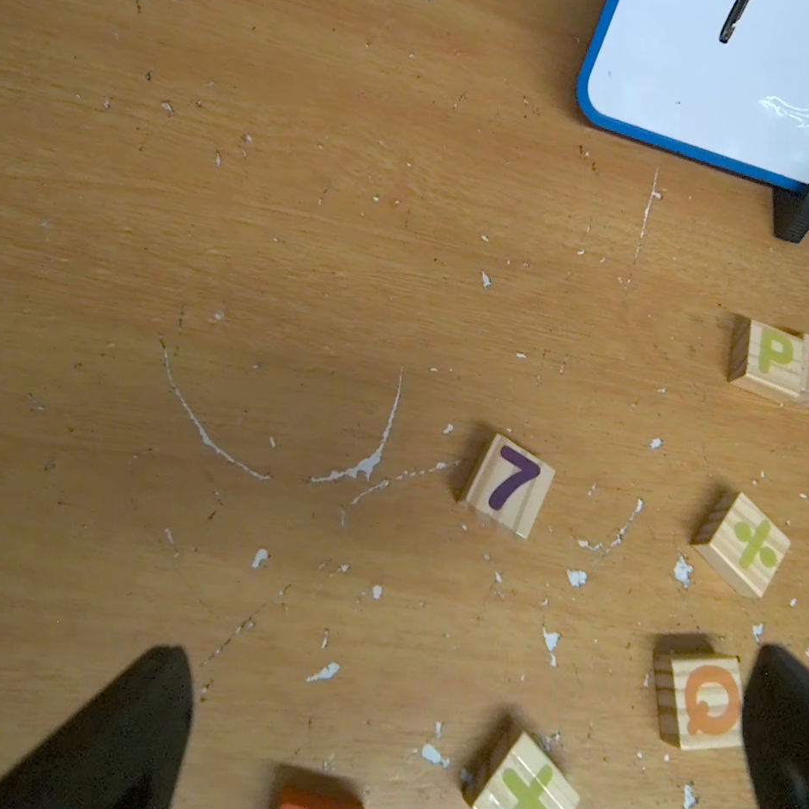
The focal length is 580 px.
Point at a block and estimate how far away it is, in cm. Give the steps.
Pixel: (739, 541)
Endpoints: (719, 572), (771, 520)
Span in the image = sqrt((771 - 719)**2 + (572 - 520)**2) = 74 px
Actual span ~ 3.3 cm
Depth = focal length * actual span / span in the image = 580 * 3.3 / 74 = 25.9 cm
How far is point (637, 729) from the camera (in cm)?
23.0
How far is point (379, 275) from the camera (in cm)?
26.4
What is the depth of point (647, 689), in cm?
23.5
